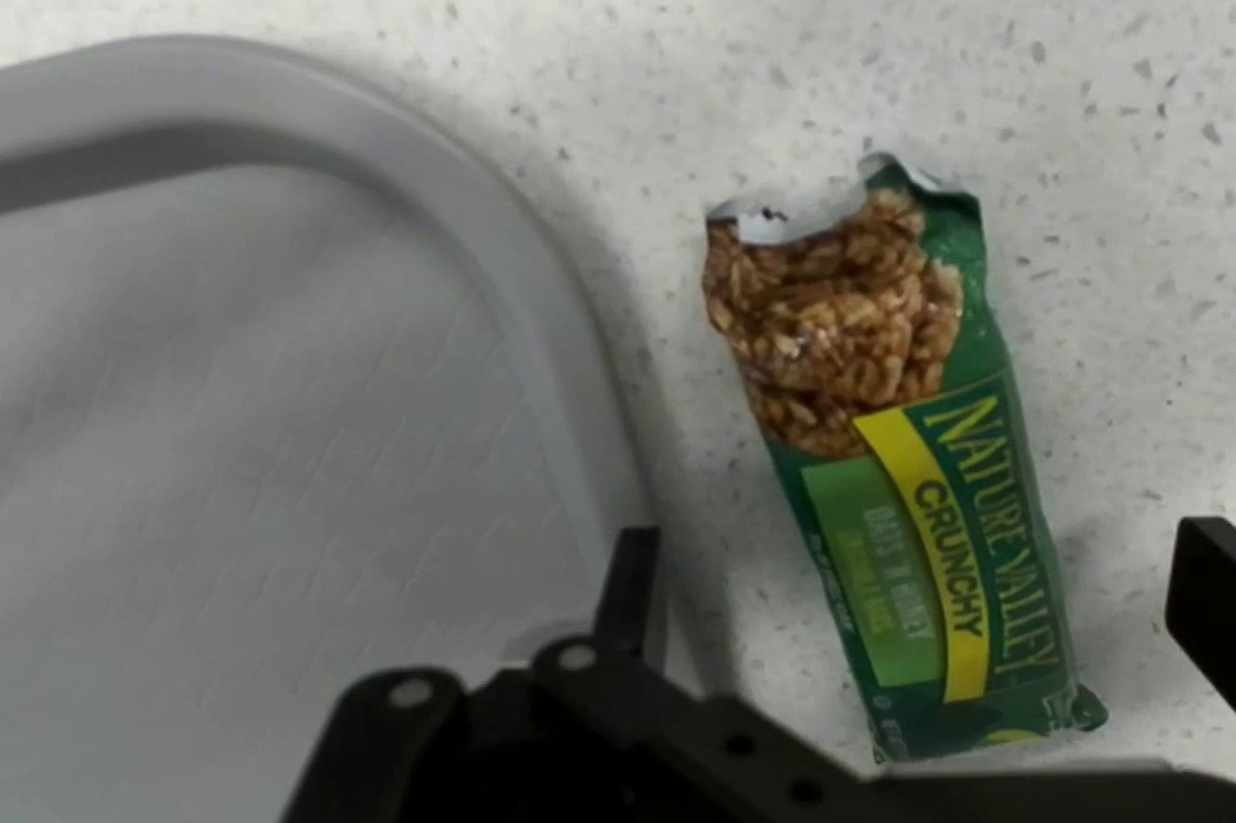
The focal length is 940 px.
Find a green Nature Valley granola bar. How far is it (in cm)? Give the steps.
Location: (844, 292)
Edges: (786, 492), (1024, 432)
Apparent size = sqrt((1024 - 786)**2 + (492 - 432)**2) = 245 px
True size ~ 4.0 cm
Depth = focal length * true size / apparent size = 940 * 4.0 / 245 = 15.3 cm
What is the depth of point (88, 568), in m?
0.195
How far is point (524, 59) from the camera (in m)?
0.145
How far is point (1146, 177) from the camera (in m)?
0.152
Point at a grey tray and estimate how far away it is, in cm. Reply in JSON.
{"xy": [276, 485], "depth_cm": 18.4}
